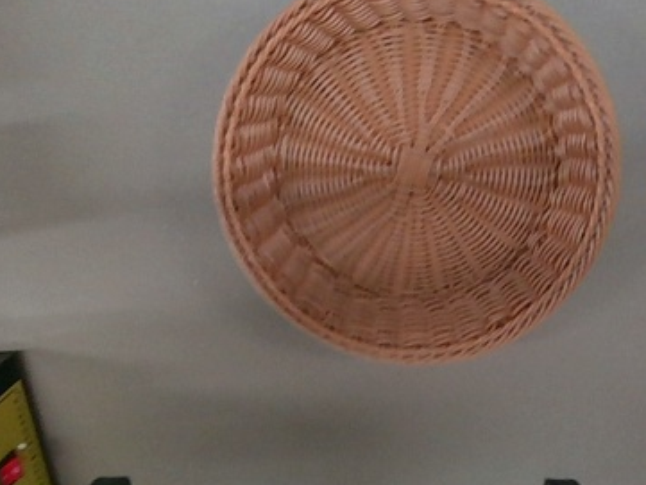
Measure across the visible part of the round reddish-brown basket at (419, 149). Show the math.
Real span ≈ 28.6 cm
Edge pixels: (215, 161), (618, 161)
Span in the image = 618 − 215 = 403 px
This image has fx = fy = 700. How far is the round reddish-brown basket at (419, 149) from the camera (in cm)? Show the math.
Distance = focal length × real span / span in the image = 700 × 28.6 / 403 = 49.7 cm
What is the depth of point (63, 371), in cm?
62.2
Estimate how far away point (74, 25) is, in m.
0.529
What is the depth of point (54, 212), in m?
0.576
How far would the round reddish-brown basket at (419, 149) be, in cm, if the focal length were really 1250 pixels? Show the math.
Distance = focal length × real span / span in the image = 1250 × 28.6 / 403 = 88.7 cm
